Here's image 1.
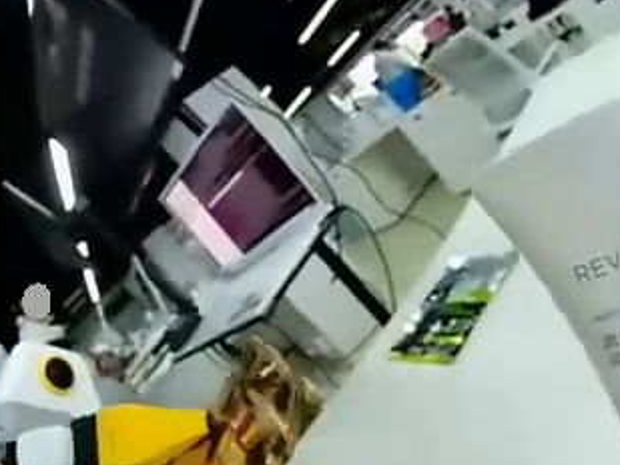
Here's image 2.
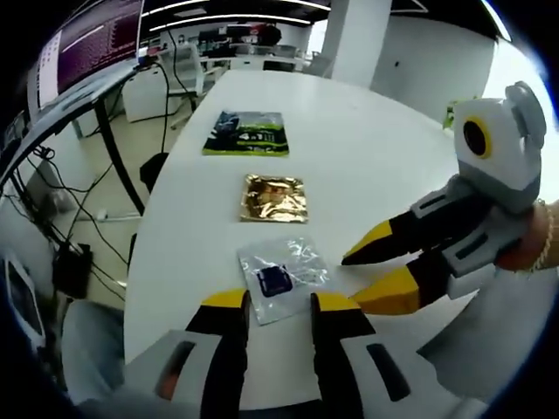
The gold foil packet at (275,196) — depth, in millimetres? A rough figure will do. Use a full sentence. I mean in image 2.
Seen from the camera, the gold foil packet at (275,196) lies at a depth of 187 mm.

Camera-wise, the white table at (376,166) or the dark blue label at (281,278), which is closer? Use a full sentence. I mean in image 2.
Depth-wise, of the white table at (376,166) and the dark blue label at (281,278), the nearer is the dark blue label.

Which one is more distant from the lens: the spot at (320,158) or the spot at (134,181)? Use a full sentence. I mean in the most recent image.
Comparing how far the spot at (320,158) and the spot at (134,181) are from the camera, the farther is the spot at (134,181).

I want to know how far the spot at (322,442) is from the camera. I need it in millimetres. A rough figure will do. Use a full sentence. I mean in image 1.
The estimated depth of the spot at (322,442) from the camera is 397 mm.

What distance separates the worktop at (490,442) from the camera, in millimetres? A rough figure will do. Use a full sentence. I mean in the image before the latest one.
In camera coordinates, the worktop at (490,442) has a depth of 242 mm.

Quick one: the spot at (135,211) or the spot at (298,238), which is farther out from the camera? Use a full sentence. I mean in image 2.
Of the spot at (298,238) and the spot at (135,211), the one farther from the camera is the spot at (135,211).

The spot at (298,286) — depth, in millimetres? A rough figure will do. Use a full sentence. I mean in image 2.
The estimated depth of the spot at (298,286) from the camera is 132 mm.

